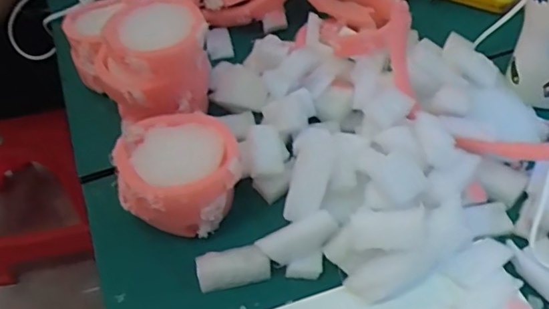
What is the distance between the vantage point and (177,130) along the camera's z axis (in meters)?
0.486

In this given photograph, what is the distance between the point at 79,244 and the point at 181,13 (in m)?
0.842

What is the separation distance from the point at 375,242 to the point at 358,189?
0.200 feet

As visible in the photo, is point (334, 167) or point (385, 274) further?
point (334, 167)

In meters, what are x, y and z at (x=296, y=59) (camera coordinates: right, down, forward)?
(0.024, -0.102, 0.572)

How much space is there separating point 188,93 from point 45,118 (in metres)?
0.557

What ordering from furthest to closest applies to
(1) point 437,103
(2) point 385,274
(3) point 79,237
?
(3) point 79,237 > (1) point 437,103 > (2) point 385,274

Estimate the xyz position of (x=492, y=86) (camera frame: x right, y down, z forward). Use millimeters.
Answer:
(234, -73, 569)

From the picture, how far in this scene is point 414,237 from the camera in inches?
16.91

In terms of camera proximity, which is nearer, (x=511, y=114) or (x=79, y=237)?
(x=511, y=114)

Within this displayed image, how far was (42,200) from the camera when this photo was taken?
1.475 m

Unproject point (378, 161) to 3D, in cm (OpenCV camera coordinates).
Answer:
(9.4, 0.6, 47.7)

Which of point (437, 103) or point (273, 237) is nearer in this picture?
point (273, 237)

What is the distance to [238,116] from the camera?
566 mm

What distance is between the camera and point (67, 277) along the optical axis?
1.336m

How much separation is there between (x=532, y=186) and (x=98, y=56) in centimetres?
45.0

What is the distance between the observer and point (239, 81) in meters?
0.590

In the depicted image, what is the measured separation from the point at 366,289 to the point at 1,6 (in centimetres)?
68.5

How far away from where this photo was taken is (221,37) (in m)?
0.688

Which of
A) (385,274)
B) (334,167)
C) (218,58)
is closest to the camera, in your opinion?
(385,274)

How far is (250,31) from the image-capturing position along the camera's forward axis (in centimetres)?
69.6

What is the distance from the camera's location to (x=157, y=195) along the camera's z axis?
42.6 centimetres

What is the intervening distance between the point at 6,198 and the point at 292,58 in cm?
125.3
